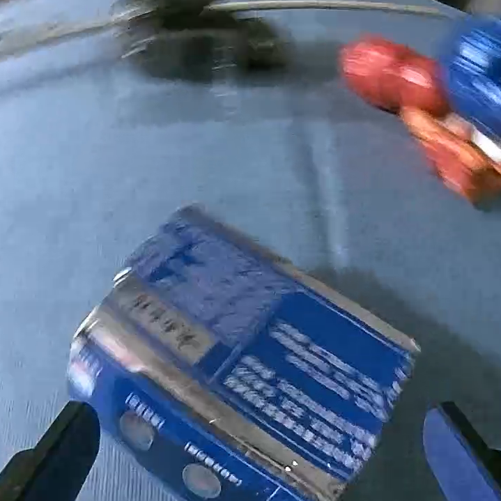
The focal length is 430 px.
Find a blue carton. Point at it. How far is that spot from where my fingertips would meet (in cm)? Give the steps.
Where the fingertips would meet: at (256, 397), depth ~ 13.1 cm
Blue carton: at (242, 380), depth ~ 10.4 cm
Forward = object depth - fingertip depth = 10.4 - 13.1 = -2.7 cm
Right of the fingertips ~ -0.3 cm
Down from the fingertips ~ -1.1 cm
Total distance = sqrt(forward**2 + right**2 + down**2) = sqrt((-2.7)**2 + (-0.3)**2 + (-1.1)**2) = 2.9 cm
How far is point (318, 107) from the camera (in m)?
0.253
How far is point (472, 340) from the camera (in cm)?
16.2
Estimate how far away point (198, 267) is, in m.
0.123
